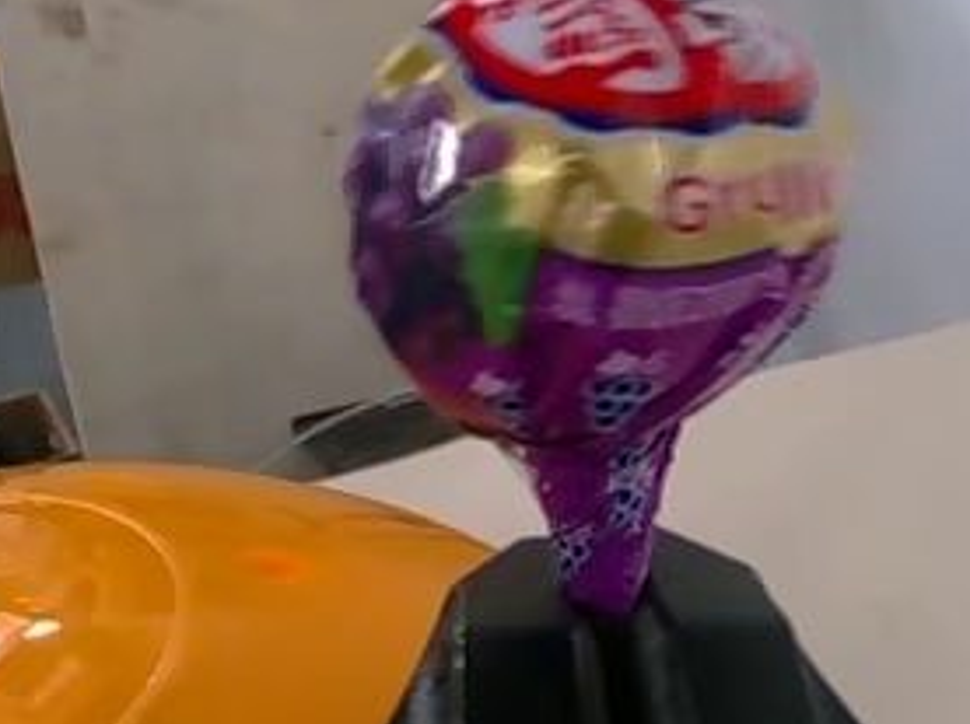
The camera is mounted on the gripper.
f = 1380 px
1. I'm about to grab the purple-wrapped lollipop. How wide is it?
A. 5.1 centimeters
B. 2.9 centimeters
B
2. Distance of the purple-wrapped lollipop from the lens?
A. 10.8 centimeters
B. 7.4 centimeters
B
